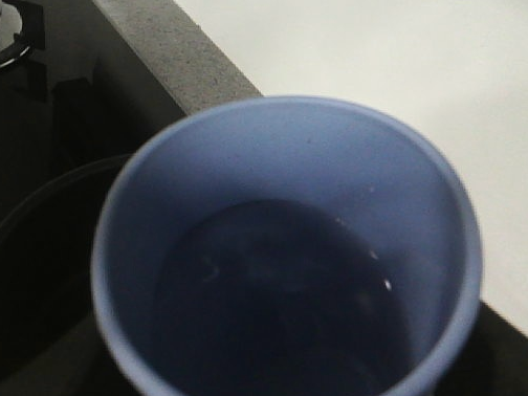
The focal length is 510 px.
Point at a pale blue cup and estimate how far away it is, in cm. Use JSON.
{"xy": [336, 156], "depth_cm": 12.9}
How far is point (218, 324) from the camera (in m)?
0.133
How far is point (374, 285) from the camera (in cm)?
13.6
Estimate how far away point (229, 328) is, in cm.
13.5
